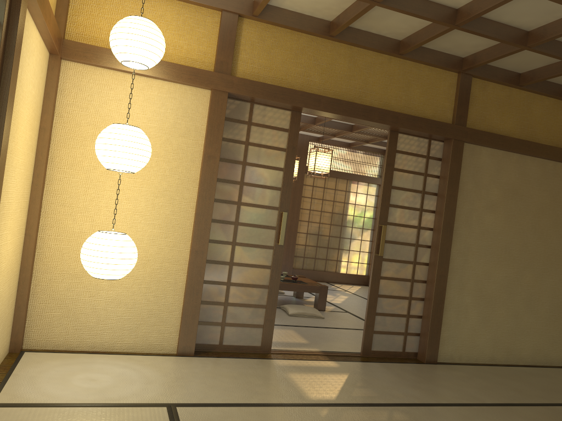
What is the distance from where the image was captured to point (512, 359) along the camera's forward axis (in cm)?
519

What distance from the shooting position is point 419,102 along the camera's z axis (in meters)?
4.74

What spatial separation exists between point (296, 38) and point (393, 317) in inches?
112

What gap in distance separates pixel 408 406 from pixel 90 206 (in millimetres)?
2828

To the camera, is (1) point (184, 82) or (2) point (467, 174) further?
(2) point (467, 174)

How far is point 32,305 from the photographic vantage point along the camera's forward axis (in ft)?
12.2

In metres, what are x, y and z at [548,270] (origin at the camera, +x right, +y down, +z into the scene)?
(2.92, 0.66, 5.31)

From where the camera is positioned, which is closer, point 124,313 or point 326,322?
point 124,313

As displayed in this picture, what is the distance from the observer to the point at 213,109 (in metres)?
4.06

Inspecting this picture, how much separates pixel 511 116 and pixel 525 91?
0.33 meters

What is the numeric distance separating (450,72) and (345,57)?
1152 millimetres

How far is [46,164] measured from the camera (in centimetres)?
366

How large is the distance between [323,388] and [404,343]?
1562 millimetres

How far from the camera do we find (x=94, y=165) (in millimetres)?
3822

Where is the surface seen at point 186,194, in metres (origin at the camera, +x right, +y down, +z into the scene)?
(-0.78, -0.13, 4.06)

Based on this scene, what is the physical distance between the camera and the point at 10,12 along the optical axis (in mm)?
2362

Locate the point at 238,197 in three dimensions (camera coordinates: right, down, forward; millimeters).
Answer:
(-378, -115, 4322)

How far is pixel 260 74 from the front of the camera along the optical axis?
13.9 ft

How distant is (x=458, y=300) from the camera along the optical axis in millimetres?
4947

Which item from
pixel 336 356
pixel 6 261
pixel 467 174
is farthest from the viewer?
pixel 467 174

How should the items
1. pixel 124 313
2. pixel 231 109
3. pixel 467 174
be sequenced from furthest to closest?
pixel 467 174 > pixel 231 109 > pixel 124 313

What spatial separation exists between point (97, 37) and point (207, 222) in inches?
66.7

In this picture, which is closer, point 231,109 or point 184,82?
point 184,82
